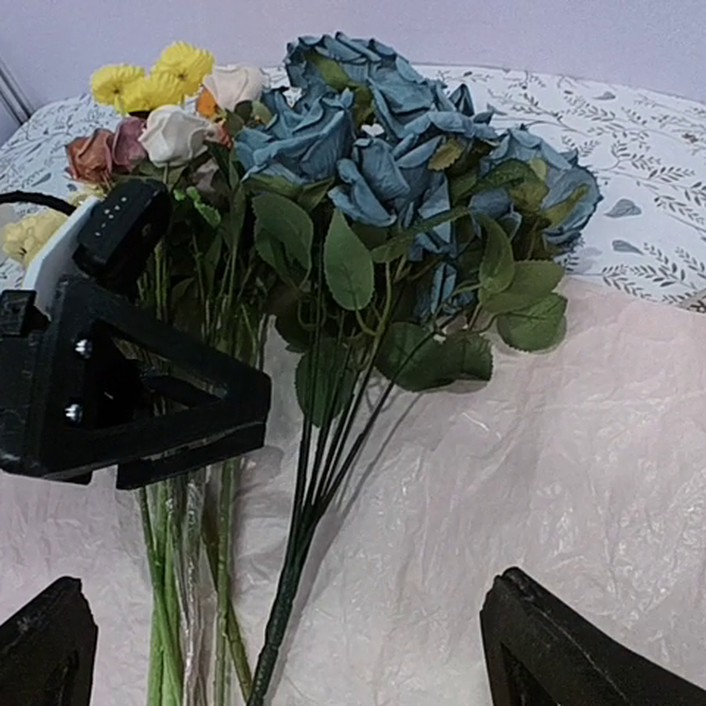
The in-plane displacement between the gripper axis and the yellow flower at <111, 80> amounts to 0.149 m to the left and 0.141 m up.
The alignment correction needed for the yellow bloom at <150, 91> in the end effector's frame is 0.112 m to the left and 0.126 m up.
Along where the gripper points, the separation between its tips and the yellow bloom at <150, 91> is 0.379 m.
Along where the gripper points, the separation between its tips and the yellow flower at <111, 80> is 0.381 m.
